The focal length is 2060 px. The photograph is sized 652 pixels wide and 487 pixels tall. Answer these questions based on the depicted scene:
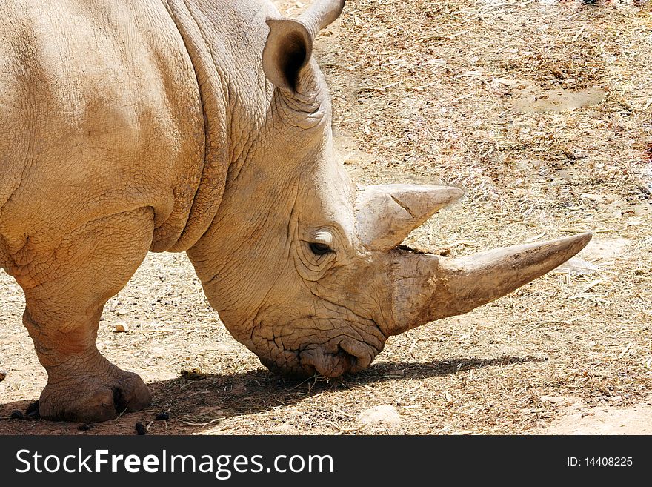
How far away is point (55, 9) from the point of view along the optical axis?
9.48 meters

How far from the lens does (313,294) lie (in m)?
11.9

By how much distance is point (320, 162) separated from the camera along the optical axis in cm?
1153

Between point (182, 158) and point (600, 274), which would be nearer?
point (182, 158)

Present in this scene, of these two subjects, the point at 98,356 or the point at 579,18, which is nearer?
the point at 98,356

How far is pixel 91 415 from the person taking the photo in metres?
11.6

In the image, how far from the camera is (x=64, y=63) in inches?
371

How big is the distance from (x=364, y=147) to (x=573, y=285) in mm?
6770

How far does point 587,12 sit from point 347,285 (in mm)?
12876

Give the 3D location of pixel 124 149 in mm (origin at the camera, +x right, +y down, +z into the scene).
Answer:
(-967, -452, 9922)

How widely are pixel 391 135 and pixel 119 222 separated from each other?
11.6 metres

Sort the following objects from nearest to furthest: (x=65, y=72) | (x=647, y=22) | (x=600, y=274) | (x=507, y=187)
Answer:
(x=65, y=72) < (x=600, y=274) < (x=507, y=187) < (x=647, y=22)

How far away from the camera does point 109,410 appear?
11.7 metres

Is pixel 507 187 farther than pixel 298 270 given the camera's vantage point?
Yes

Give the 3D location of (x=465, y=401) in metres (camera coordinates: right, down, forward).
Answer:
(0.76, 0.86, 11.28)

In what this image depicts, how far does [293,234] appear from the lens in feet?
38.3

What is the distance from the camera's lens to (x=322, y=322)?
1198 centimetres

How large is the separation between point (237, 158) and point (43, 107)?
1921 mm

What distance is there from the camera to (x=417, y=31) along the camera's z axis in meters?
24.9

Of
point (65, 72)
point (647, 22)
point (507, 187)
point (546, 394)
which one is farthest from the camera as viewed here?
point (647, 22)

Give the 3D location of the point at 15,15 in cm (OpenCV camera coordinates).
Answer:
(-139, -102, 924)

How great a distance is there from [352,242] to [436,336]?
97.1 inches
